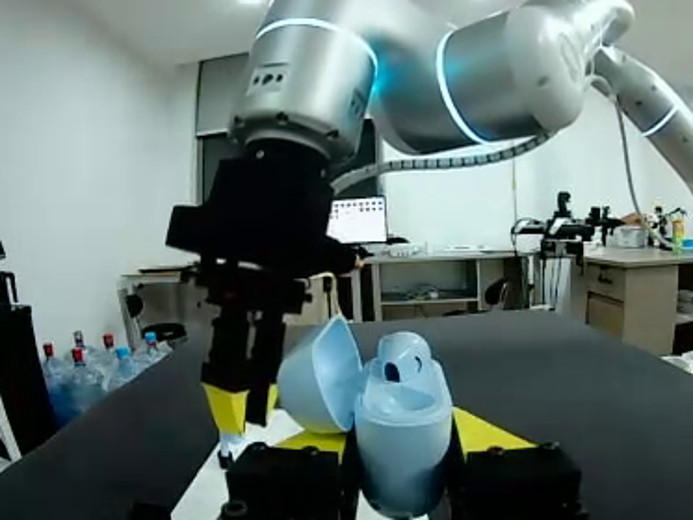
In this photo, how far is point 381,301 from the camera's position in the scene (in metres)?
2.567

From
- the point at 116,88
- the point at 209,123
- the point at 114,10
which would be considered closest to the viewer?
the point at 114,10

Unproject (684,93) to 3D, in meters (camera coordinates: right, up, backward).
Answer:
(3.137, 1.640, -2.421)

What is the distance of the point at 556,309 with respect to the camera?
2.346 metres

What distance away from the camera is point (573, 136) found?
2.520 m

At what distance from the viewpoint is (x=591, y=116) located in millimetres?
2472

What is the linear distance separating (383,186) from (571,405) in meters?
2.572

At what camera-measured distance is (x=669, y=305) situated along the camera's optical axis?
4.760ft

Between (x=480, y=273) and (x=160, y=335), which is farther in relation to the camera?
(x=480, y=273)

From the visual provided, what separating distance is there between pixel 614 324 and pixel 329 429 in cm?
197.4

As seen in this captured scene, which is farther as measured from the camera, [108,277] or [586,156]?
[586,156]

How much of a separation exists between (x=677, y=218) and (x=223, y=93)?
3531 millimetres

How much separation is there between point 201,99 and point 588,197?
321.1cm

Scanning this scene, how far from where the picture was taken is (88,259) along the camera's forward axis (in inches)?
80.24

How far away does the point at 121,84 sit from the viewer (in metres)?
2.290

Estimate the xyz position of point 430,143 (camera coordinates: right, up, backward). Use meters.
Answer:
(0.065, 0.094, -0.300)

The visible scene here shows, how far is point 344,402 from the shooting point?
9.6cm
